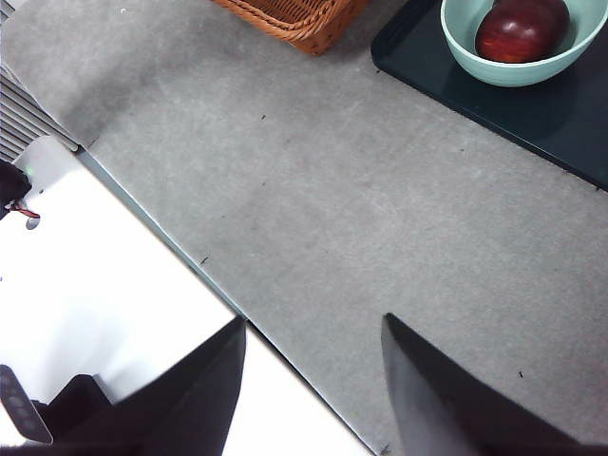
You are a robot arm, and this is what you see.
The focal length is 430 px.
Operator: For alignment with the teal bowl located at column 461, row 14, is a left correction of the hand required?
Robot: Nope.
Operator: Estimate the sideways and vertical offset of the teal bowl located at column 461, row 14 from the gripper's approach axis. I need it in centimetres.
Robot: 12.8 cm to the right; 10.8 cm up.
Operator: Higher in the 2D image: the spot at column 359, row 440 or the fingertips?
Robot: The fingertips.
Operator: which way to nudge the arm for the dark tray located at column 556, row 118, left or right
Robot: Right.
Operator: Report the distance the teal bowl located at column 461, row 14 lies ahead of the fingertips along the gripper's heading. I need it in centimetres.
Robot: 30.6 cm.
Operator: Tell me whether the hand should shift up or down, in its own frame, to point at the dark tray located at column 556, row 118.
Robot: Up.
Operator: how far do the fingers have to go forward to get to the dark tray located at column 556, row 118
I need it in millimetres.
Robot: 249 mm.
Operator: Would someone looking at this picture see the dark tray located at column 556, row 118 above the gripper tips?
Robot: Yep.
